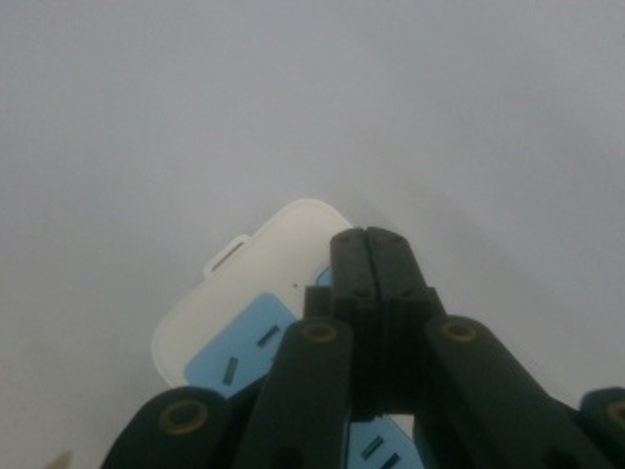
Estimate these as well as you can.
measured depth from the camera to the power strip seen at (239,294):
13 centimetres.
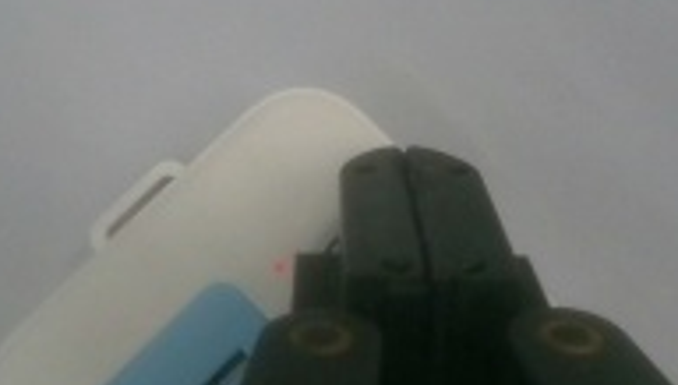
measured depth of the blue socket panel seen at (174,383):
11 centimetres.
